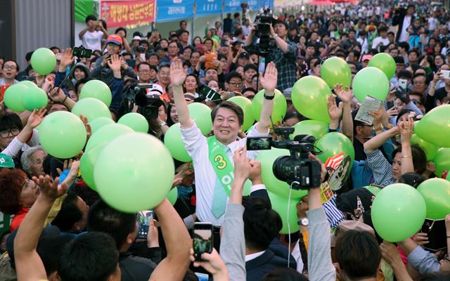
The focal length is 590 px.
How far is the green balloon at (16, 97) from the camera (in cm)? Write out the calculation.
Edge pixels: (18, 83), (18, 112)
Real span ≈ 28.5 cm
Span in pixels = 112 - 83 = 29 px
Distance = focal length * real span / span in pixels = 590 * 28.5 / 29 = 579.8 cm
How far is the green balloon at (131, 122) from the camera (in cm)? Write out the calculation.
Edge pixels: (119, 118), (147, 131)
Real span ≈ 26.7 cm
Span in pixels = sqrt((147 - 119)^2 + (131 - 118)^2) = 31 px
Distance = focal length * real span / span in pixels = 590 * 26.7 / 31 = 508.2 cm
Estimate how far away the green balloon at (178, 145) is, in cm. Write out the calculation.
Edge pixels: (172, 124), (185, 162)
Real span ≈ 31.7 cm
Span in pixels = sqrt((185 - 172)^2 + (162 - 124)^2) = 40 px
Distance = focal length * real span / span in pixels = 590 * 31.7 / 40 = 467.6 cm
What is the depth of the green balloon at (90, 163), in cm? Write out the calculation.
Edge pixels: (104, 142), (95, 191)
Real span ≈ 28.5 cm
Span in pixels = sqrt((104 - 95)^2 + (191 - 142)^2) = 50 px
Distance = focal length * real span / span in pixels = 590 * 28.5 / 50 = 336.3 cm
